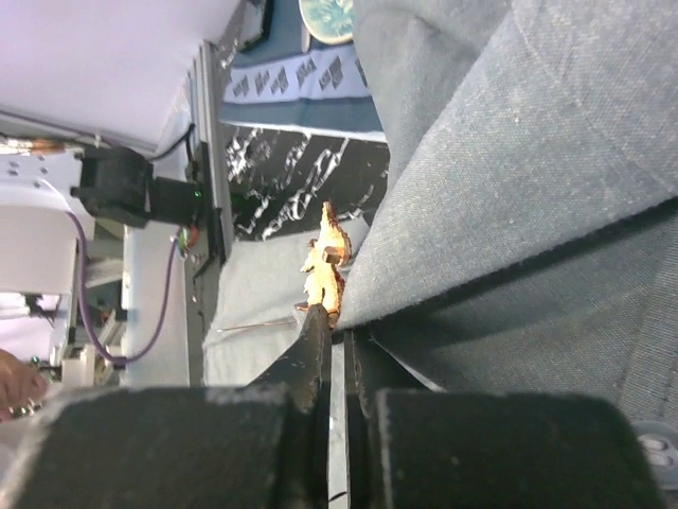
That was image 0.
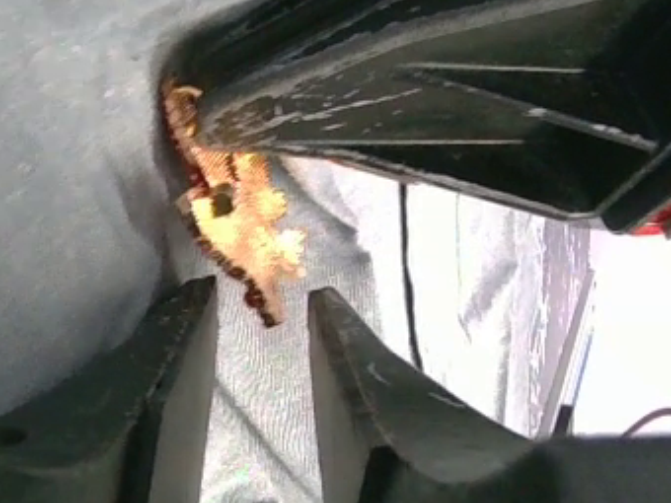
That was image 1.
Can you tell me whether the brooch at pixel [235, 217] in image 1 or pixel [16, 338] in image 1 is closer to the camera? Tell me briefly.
It's pixel [16, 338] in image 1.
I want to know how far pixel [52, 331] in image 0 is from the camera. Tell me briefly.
Its depth is about 2826 millimeters.
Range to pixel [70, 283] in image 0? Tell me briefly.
Its depth is about 2304 millimeters.
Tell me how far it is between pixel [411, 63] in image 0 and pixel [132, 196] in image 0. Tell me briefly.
Just about 385 millimeters.
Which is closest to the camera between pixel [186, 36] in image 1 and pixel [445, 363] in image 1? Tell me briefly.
Pixel [186, 36] in image 1 sits closer.
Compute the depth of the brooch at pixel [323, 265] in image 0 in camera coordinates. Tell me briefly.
Estimated at 148 millimeters.
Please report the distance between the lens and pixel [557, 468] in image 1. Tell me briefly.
The depth is 35 millimeters.
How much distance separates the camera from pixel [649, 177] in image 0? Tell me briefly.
It's about 118 millimeters away.
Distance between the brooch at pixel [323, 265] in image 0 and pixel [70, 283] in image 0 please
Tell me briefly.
Best guess: 2643 millimeters.
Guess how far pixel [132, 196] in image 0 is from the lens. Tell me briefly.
493 millimeters or so.
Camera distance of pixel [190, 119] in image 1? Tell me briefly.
Depth: 131 millimeters.
